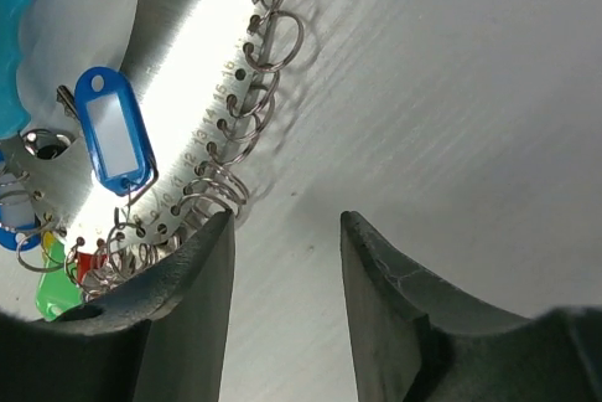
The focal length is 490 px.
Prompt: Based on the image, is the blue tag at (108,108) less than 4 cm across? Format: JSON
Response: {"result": true}

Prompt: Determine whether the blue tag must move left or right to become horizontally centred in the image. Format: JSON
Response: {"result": "right"}

